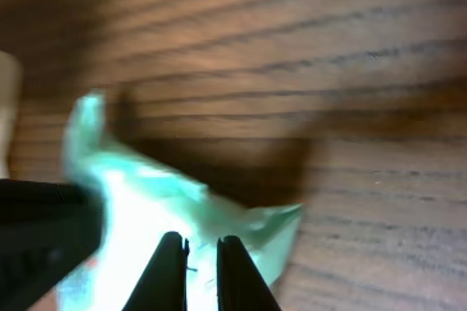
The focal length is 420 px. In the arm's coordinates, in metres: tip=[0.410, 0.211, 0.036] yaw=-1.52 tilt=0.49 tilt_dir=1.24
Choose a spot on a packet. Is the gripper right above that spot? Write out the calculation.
Packet: pixel (158, 202)
Spot straight below the gripper: (271, 188)
Error right in the picture ≈ -0.031 m
Error up in the picture ≈ -0.005 m
Picture right, in the arm's axes = (cos(yaw), sin(yaw)) = (cos(-1.52), sin(-1.52)) = (0.051, -0.999)
Picture up, in the arm's axes = (-sin(yaw), cos(yaw)) = (0.999, 0.051)
Move = error right * picture right + error up * picture up = -0.031 * (0.051, -0.999) + (-0.005) * (0.999, 0.051) = (-0.007, 0.031) m
New position = tip + move = (0.410, 0.211) + (-0.007, 0.031) = (0.403, 0.242) m
Distance to move = sqrt((-0.007)^2 + 0.031^2) = 0.032 m
Lined up (within 0.02 m)? 0.032 >= 0.02, so no
